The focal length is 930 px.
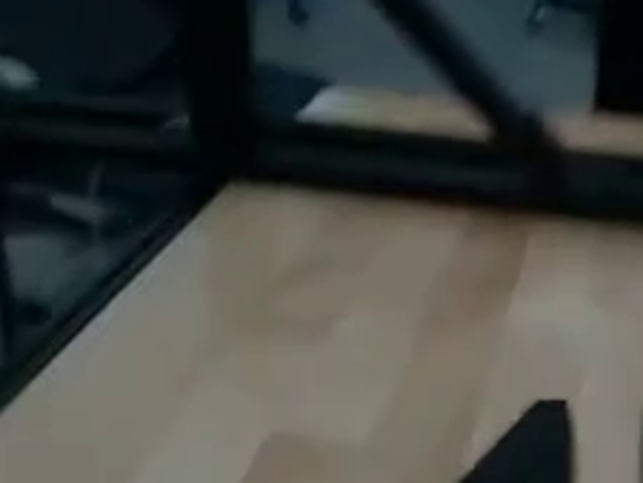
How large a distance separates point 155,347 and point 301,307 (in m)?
0.074

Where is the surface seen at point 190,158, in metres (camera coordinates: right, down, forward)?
(-0.081, -0.053, 0.629)

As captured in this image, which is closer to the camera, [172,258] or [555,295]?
[555,295]

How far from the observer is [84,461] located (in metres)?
0.401

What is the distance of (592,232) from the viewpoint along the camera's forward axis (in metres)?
0.549

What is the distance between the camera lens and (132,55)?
1555 millimetres

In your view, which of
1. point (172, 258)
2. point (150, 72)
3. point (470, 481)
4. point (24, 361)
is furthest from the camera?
point (150, 72)

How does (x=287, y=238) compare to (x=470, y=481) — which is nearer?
(x=470, y=481)

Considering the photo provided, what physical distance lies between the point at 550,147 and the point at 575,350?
0.163 meters

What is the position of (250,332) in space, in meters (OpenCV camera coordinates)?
(-0.033, 0.046, 0.475)

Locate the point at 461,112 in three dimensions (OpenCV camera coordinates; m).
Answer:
(0.108, -0.099, 0.710)

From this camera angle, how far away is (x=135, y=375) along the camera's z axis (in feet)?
1.478

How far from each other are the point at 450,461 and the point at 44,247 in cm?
114.8

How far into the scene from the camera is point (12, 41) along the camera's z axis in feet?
4.548

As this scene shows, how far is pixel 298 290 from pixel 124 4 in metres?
1.163

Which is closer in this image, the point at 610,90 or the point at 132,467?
the point at 132,467

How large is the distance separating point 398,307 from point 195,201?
0.175 meters

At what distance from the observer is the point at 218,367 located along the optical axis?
1.486 feet

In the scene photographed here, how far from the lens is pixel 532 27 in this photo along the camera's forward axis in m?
3.507

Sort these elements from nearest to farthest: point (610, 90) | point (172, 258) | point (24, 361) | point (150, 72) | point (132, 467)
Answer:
point (132, 467) → point (24, 361) → point (172, 258) → point (610, 90) → point (150, 72)

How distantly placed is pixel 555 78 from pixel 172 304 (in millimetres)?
2841

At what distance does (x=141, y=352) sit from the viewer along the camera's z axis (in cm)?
46.7

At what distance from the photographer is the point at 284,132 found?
0.653 metres
